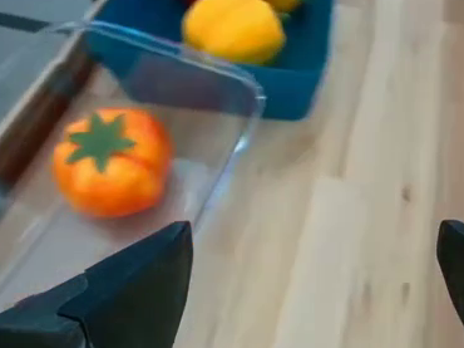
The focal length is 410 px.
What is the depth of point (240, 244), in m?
0.30
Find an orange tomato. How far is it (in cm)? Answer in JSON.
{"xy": [112, 161], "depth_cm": 25.7}
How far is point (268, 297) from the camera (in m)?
0.28
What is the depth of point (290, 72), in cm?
29.9
